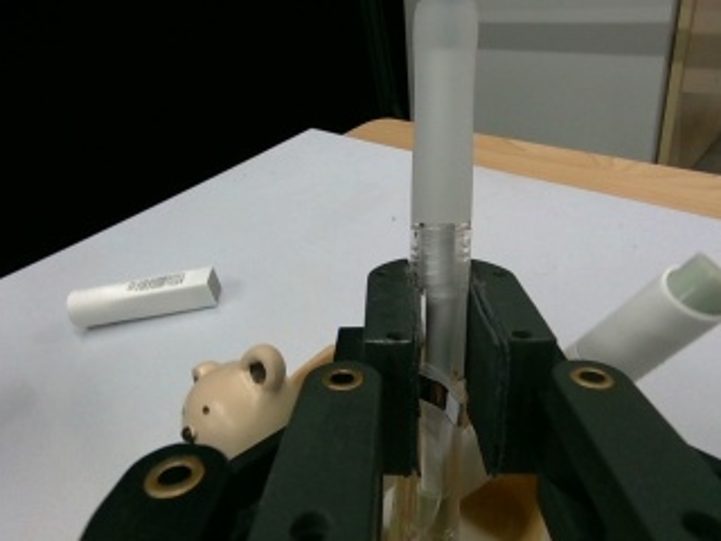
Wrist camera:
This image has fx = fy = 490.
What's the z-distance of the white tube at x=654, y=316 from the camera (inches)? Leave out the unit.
3.3

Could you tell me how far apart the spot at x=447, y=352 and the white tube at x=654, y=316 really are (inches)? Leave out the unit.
1.5

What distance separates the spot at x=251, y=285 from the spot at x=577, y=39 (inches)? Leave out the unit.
50.4

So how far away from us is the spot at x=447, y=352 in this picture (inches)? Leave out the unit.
3.5

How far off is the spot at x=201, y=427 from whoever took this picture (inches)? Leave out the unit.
4.1

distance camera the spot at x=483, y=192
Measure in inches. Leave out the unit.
14.0

